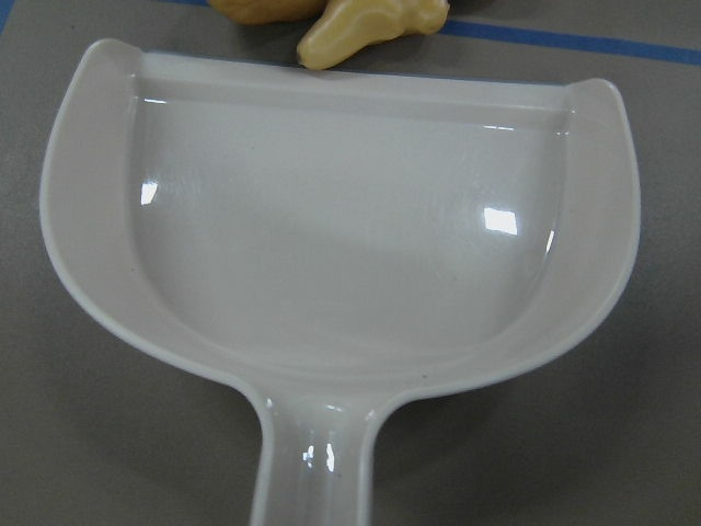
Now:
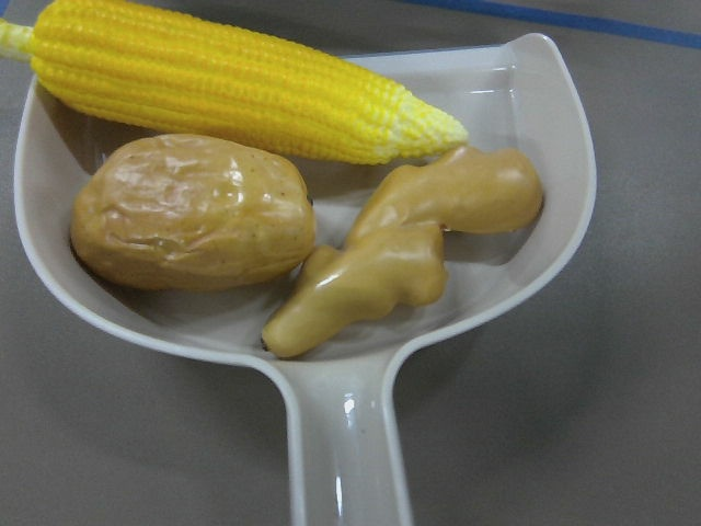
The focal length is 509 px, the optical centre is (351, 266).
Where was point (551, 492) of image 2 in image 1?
out of view
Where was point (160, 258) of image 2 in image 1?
moved
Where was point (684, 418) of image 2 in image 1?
out of view
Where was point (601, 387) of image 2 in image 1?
[636, 436]
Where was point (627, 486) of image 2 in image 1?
out of view
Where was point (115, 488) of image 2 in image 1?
out of view
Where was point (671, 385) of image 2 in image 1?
out of view
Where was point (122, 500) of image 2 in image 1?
out of view
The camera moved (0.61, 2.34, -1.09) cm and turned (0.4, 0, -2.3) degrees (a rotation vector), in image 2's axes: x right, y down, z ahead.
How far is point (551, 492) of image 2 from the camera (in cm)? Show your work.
Match in image 1: out of view, so can't triangulate
Depth by eye: about 20.0 cm
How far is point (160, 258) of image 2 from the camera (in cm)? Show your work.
Match in image 1: it moved, so can't triangulate
Depth by eye: about 17.9 cm
